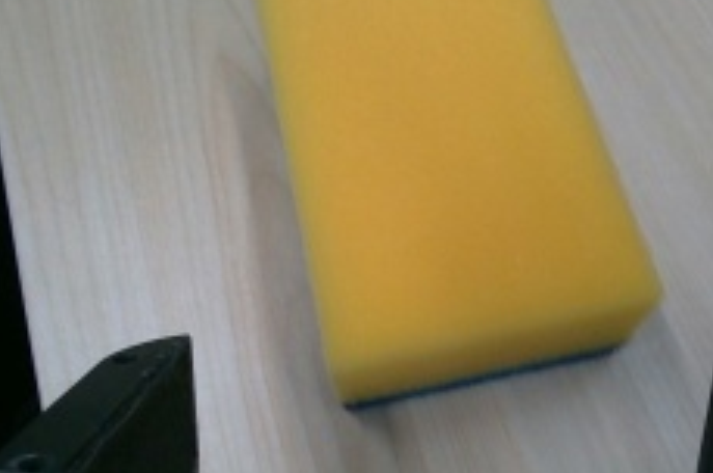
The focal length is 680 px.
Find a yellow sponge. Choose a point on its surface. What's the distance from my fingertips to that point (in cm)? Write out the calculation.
Where the fingertips would meet: pixel (435, 362), depth ≈ 11.2 cm
Yellow sponge: pixel (481, 269), depth ≈ 13.8 cm
Ahead = object depth - fingertip depth = 13.8 - 11.2 = 2.6 cm
Right of the fingertips ≈ 1.1 cm
Down from the fingertips ≈ -1.7 cm
Distance = sqrt(ahead^2 + right^2 + down^2) = sqrt(2.6^2 + 1.1^2 + (-1.7)^2) = 3.3 cm
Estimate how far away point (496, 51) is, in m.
0.156
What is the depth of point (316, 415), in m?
0.164
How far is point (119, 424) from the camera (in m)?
0.065
